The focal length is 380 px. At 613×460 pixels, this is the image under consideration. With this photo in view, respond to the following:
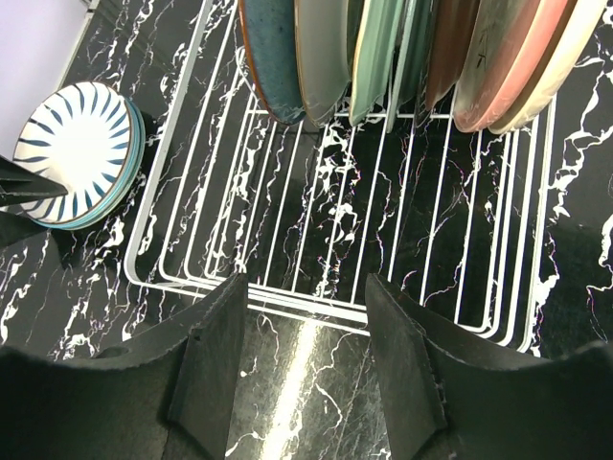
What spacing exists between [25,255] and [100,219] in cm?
14.1

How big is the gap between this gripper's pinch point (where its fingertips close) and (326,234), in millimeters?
239

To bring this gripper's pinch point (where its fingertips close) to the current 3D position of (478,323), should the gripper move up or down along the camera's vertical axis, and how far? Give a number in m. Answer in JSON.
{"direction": "down", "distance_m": 0.057}

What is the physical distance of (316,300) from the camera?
14.70 inches

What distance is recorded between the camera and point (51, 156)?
0.51m

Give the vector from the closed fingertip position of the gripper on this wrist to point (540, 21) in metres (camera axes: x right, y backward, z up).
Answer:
(0.123, -0.047, 0.132)

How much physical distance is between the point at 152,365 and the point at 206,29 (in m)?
0.57

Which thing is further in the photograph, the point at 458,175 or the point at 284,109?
the point at 458,175

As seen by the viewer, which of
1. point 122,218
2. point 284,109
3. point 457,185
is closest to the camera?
point 284,109

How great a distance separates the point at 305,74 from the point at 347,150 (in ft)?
0.49

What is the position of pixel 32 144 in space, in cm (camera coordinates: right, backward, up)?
(-39.0, -52.0, 12.6)

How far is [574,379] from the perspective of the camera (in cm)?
3.8

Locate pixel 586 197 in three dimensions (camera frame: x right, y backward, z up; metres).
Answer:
(0.235, -0.315, 0.031)

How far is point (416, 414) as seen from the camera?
8.2 centimetres

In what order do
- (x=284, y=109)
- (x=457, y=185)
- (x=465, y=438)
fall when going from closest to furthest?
(x=465, y=438) → (x=284, y=109) → (x=457, y=185)

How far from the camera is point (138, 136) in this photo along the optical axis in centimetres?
46.9

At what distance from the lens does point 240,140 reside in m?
0.45

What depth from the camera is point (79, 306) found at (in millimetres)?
478

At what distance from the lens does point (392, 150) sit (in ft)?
1.26

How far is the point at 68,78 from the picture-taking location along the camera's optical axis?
0.60 m

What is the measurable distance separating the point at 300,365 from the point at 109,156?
360 mm

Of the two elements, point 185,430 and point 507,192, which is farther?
point 507,192

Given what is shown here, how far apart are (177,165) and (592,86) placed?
1.478 ft

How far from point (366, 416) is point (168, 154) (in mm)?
389

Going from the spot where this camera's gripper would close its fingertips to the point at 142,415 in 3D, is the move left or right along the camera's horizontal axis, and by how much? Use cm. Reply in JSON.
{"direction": "left", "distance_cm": 2.5}

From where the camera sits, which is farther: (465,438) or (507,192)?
(507,192)

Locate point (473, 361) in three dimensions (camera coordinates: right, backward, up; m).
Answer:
(0.028, -0.065, -0.022)
